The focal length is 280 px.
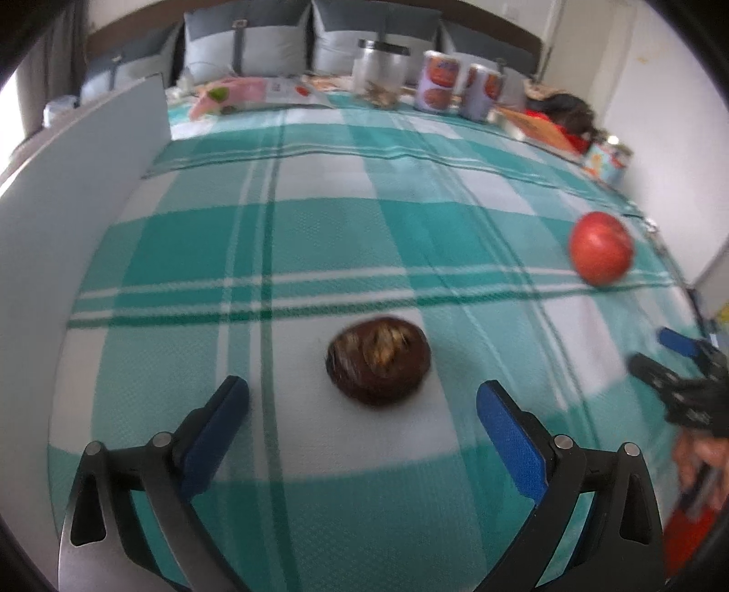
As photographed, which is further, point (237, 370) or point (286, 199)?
point (286, 199)

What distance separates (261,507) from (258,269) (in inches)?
4.74

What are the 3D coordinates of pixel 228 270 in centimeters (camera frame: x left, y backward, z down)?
(7.5, -14.7, -1.7)

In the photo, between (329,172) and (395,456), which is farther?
(329,172)

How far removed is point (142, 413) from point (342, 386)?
0.315 feet

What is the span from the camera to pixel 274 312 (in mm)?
136

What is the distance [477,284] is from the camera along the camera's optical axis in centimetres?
16.4

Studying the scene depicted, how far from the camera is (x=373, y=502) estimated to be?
3.54 inches

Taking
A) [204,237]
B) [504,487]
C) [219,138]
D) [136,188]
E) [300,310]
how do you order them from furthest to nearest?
[219,138], [136,188], [204,237], [300,310], [504,487]

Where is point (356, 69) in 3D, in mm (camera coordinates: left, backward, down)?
(7, -337, -369)

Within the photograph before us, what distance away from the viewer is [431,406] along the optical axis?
11.6 centimetres

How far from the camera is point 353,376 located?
10.5 centimetres

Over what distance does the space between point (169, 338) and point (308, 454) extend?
0.291 ft

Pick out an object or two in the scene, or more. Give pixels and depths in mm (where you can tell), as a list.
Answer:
- green-and-white checked cloth (319,255): 161 mm
- grey board (82,173)
- dark brown round fruit (378,360): 106 mm

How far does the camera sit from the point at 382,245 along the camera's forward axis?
17.3cm

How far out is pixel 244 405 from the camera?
101 millimetres

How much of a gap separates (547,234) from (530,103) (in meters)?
1.400

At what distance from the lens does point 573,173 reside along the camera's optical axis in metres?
0.383
